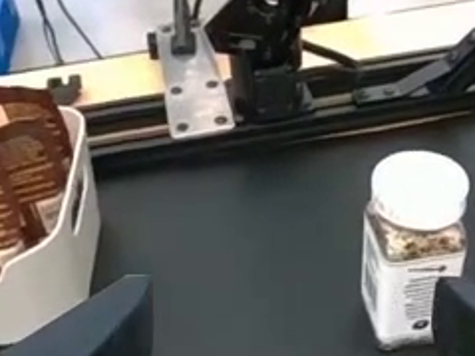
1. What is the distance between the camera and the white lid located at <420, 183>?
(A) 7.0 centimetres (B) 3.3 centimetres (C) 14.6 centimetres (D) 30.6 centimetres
D
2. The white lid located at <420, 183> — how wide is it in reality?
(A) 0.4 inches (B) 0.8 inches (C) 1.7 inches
C
